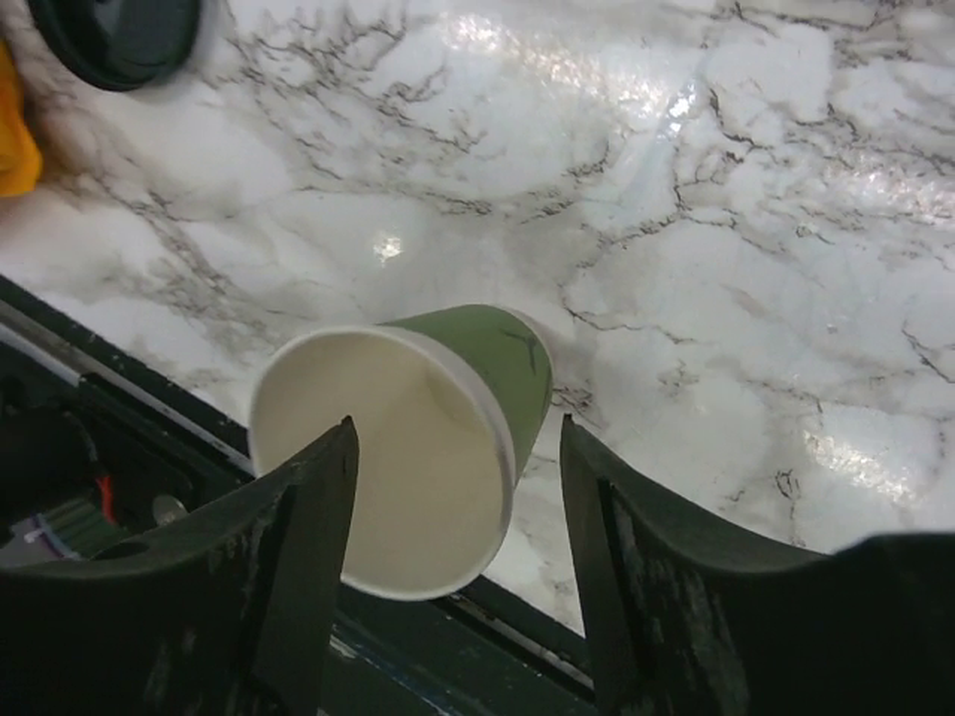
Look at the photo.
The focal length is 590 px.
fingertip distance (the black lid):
0.288 meters.
